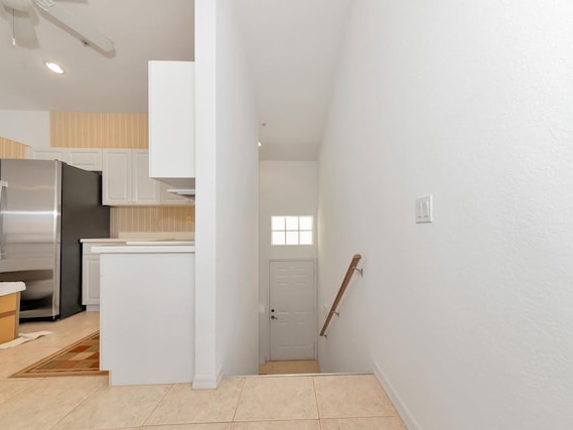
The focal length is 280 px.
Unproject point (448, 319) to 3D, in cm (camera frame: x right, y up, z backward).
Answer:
(62, -40, -102)

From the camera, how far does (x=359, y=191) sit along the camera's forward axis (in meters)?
2.32

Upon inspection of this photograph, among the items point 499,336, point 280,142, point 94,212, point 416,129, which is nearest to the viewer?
point 499,336

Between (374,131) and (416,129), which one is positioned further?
(374,131)

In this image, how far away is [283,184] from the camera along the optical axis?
546 centimetres

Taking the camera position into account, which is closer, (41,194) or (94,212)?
(41,194)

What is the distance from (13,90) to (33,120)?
0.52 meters

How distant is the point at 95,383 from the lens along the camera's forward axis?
5.85ft

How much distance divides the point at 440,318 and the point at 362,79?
74.0 inches

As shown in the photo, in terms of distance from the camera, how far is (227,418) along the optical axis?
4.70 feet

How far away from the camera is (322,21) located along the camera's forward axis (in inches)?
108

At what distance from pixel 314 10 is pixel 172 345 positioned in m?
3.07

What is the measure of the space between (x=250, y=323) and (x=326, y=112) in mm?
3050

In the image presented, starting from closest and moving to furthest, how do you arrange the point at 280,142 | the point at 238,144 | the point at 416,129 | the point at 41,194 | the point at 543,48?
the point at 543,48
the point at 416,129
the point at 238,144
the point at 41,194
the point at 280,142

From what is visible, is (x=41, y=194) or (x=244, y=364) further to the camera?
(x=41, y=194)

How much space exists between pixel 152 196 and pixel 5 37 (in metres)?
2.23

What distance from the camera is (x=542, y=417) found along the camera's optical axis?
2.13ft

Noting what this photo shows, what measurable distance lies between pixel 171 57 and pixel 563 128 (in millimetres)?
3859

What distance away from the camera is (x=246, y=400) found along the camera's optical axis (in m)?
1.58

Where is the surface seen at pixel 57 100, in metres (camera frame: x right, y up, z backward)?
(-3.28, 1.65, -4.15)

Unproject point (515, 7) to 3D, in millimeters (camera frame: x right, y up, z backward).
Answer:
(620, 561, -714)

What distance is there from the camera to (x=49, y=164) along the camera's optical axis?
10.8 ft

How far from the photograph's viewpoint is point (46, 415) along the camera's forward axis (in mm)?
1507
